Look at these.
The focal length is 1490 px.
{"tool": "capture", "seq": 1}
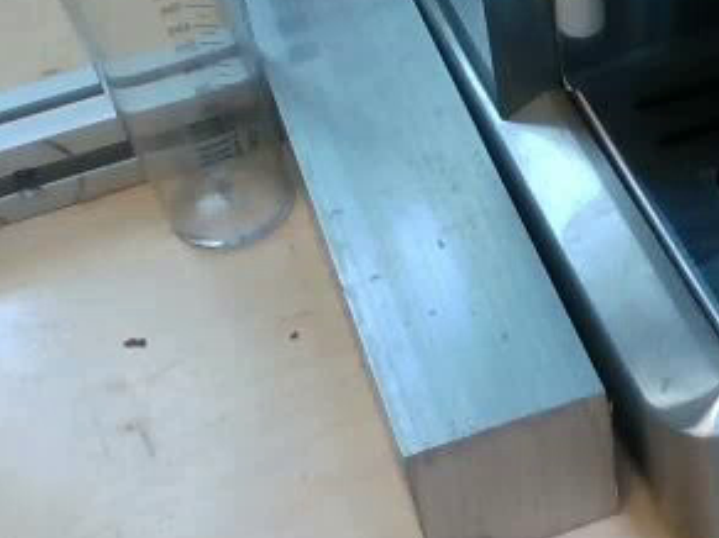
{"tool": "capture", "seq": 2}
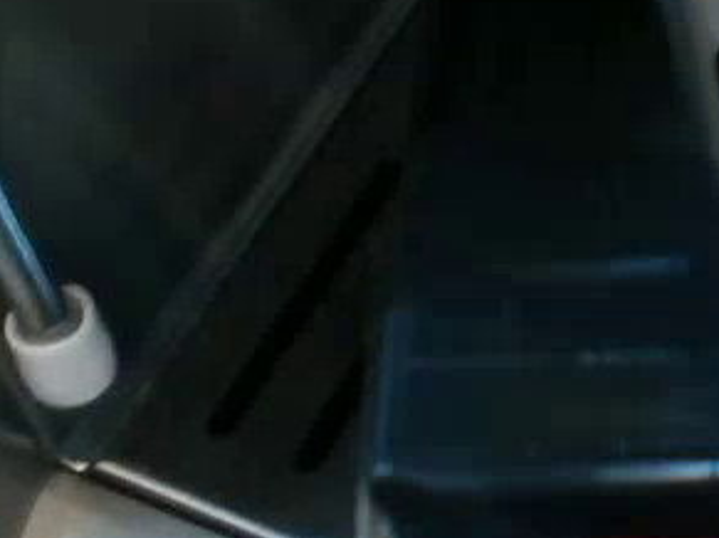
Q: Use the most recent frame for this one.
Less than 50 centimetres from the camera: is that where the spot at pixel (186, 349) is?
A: Yes.
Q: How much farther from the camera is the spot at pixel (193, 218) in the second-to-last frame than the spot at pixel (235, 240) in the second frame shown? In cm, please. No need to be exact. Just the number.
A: 21
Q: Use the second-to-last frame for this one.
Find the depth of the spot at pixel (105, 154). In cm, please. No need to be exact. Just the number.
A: 50
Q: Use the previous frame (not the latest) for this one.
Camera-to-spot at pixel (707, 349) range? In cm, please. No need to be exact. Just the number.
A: 34
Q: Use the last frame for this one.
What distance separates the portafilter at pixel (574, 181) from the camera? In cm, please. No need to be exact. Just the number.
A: 9
